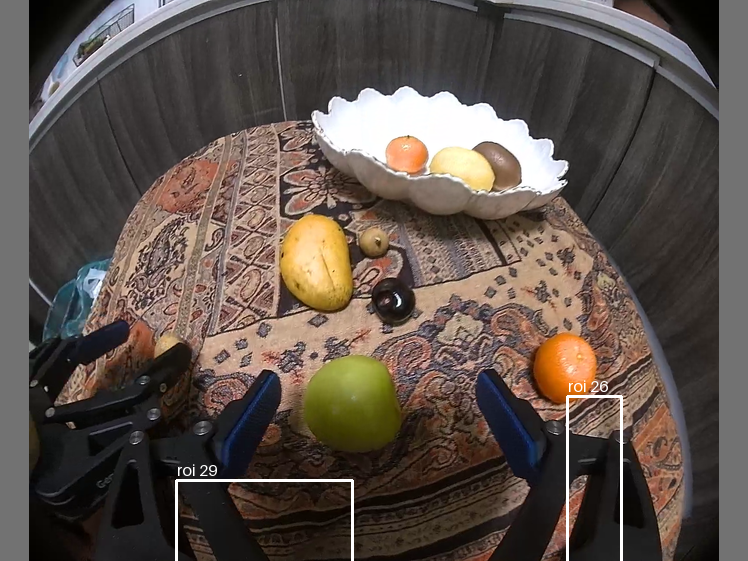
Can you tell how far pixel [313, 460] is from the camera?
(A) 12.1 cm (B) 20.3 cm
(A) 12.1 cm
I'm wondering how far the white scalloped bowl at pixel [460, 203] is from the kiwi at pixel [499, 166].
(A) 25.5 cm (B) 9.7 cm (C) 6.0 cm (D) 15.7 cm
(B) 9.7 cm
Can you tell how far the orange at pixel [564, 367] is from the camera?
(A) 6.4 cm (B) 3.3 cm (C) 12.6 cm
(C) 12.6 cm
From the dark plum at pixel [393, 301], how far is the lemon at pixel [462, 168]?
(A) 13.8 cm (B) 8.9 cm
(A) 13.8 cm
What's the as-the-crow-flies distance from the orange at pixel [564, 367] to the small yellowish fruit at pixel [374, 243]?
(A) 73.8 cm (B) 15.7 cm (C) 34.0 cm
(B) 15.7 cm
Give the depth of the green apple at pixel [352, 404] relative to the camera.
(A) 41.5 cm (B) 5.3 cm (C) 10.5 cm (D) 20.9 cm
(C) 10.5 cm
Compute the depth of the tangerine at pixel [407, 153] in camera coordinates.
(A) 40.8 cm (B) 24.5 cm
(B) 24.5 cm
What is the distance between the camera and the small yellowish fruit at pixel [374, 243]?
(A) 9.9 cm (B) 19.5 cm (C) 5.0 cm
(B) 19.5 cm
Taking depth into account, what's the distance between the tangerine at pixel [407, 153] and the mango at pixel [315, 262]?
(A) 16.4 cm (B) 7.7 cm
(A) 16.4 cm
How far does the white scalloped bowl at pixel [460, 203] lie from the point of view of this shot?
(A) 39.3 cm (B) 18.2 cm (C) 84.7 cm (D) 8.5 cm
(B) 18.2 cm
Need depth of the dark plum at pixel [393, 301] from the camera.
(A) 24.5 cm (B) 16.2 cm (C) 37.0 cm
(B) 16.2 cm
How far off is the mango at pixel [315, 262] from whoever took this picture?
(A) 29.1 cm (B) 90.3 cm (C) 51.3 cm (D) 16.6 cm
(D) 16.6 cm
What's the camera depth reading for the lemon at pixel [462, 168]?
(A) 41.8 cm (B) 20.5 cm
(B) 20.5 cm
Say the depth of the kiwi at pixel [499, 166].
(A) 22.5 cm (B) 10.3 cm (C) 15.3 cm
(A) 22.5 cm
